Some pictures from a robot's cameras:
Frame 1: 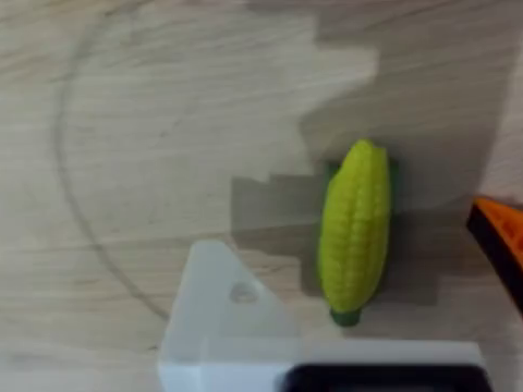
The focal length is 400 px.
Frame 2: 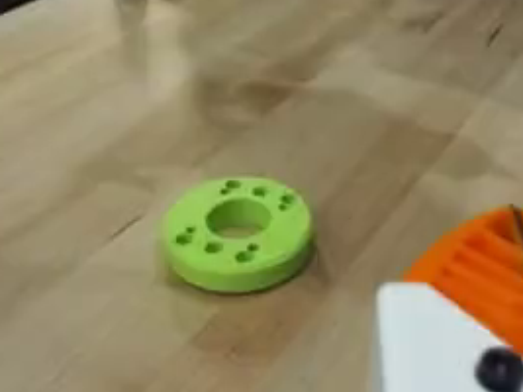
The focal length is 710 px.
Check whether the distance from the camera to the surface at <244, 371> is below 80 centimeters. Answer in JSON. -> {"answer": true}
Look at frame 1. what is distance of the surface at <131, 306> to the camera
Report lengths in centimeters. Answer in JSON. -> {"answer_cm": 25.6}
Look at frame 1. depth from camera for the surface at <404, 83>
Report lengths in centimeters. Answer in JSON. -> {"answer_cm": 17.9}
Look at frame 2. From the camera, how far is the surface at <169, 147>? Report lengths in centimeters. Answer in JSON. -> {"answer_cm": 52.6}
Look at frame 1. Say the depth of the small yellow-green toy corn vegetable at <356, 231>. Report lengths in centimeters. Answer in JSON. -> {"answer_cm": 17.5}
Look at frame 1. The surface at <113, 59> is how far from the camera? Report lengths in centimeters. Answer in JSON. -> {"answer_cm": 20.5}
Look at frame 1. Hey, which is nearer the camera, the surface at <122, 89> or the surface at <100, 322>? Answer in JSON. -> {"answer": "surface at <122, 89>"}
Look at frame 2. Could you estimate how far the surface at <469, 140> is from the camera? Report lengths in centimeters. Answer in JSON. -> {"answer_cm": 52.3}
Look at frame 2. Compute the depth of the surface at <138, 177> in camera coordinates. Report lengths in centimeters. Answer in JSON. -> {"answer_cm": 49.8}
